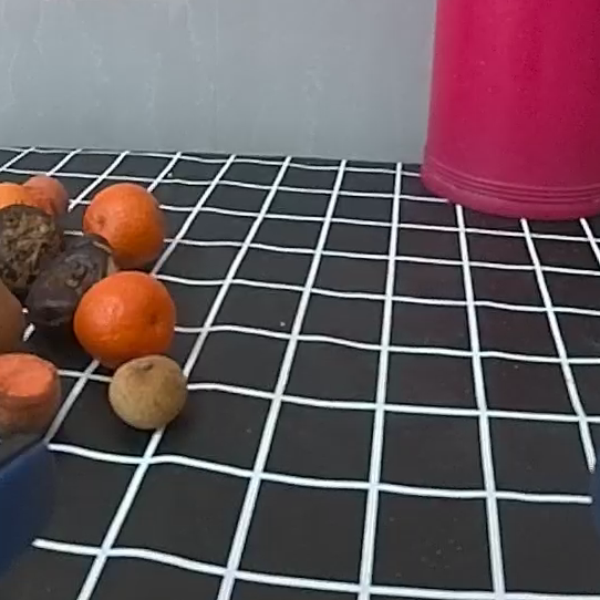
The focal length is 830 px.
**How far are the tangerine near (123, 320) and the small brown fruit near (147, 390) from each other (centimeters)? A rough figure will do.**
4 centimeters

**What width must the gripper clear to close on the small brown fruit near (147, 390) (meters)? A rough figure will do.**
Just about 0.03 meters.

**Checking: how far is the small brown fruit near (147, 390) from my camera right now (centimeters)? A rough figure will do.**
28 centimeters.

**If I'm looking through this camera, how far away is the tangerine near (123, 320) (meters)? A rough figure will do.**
Estimated at 0.31 meters.

